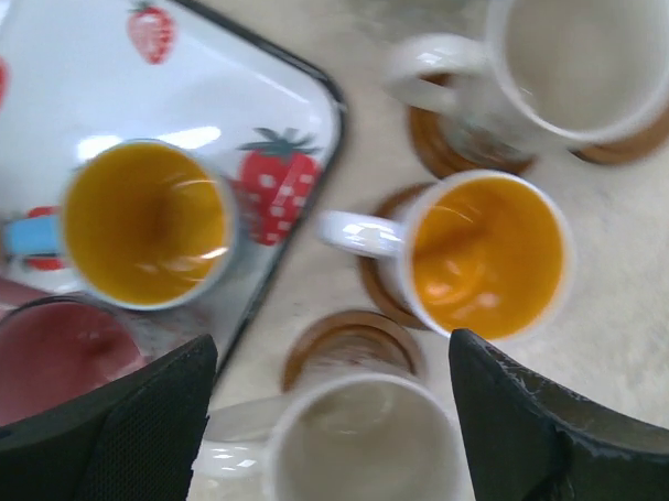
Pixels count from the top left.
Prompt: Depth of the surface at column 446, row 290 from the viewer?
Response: 13.5 inches

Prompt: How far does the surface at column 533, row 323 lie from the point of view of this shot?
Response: 9.3 inches

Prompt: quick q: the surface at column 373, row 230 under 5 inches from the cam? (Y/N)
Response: N

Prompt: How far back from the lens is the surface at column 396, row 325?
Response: 13.8 inches

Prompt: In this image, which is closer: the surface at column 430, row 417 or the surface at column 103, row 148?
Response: the surface at column 430, row 417

